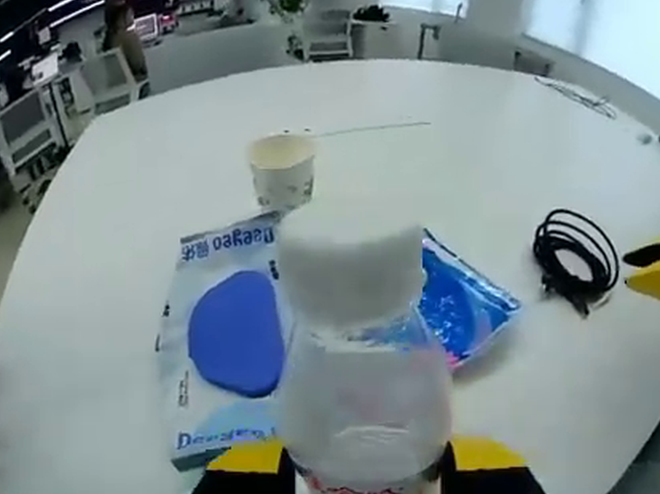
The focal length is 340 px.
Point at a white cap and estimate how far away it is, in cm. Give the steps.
Location: (349, 255)
Edges: (279, 263), (420, 263)
Apparent size = 420 - 279 = 141 px
Actual size ≈ 2.6 cm
Depth = focal length × actual size / apparent size = 340 × 2.6 / 141 = 6.3 cm
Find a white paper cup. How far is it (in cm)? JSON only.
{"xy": [282, 160], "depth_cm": 27.7}
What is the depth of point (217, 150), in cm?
44.7
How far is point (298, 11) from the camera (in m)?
2.390
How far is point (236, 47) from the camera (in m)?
0.823
